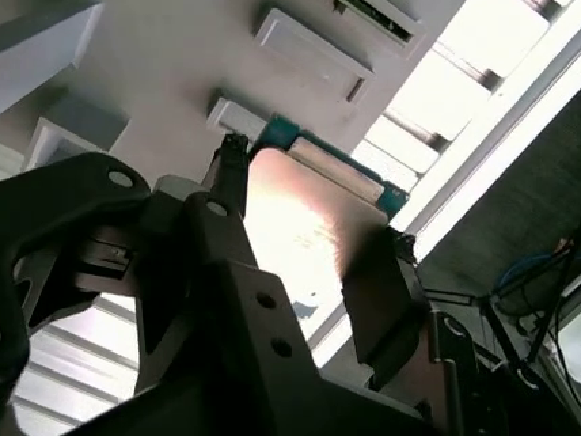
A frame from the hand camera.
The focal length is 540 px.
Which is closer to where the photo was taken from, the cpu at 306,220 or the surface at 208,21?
the cpu at 306,220
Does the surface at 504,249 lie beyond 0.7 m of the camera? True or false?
true
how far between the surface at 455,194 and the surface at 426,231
approx. 0.027 m
